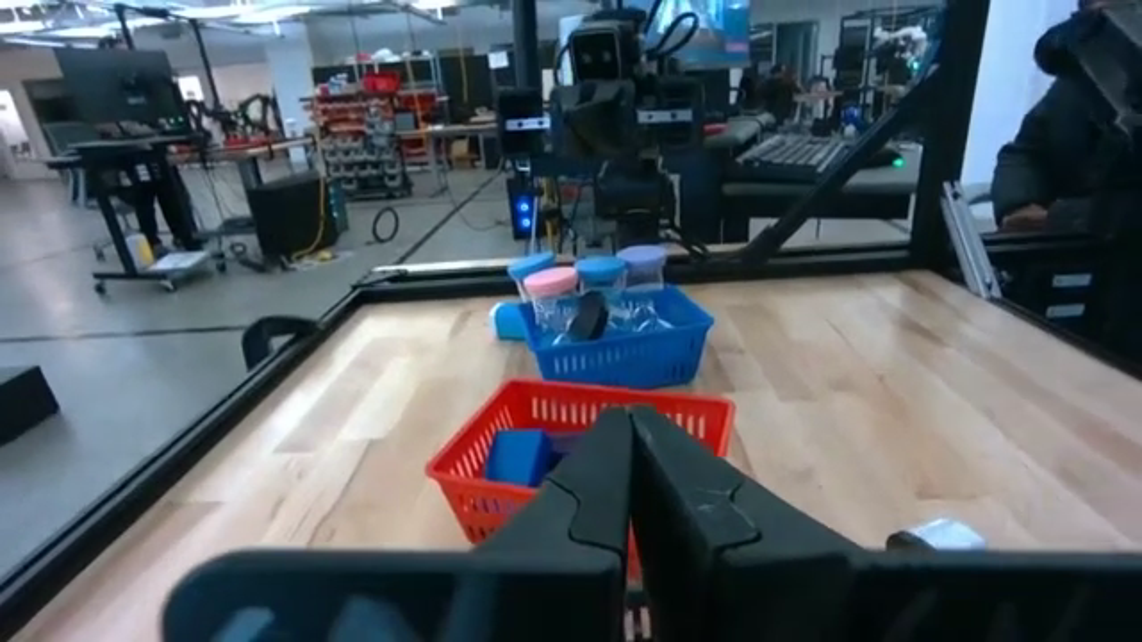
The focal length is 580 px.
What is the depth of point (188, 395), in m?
2.351
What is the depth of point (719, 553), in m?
0.058
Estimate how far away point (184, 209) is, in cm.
390.9
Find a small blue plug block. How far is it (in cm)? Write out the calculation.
Position in the image: (521, 446)
Edges: (489, 458), (550, 458)
Apparent size = 550 - 489 = 61 px
Actual size ≈ 3.7 cm
Depth = focal length · actual size / apparent size = 580 · 3.7 / 61 = 35.2 cm
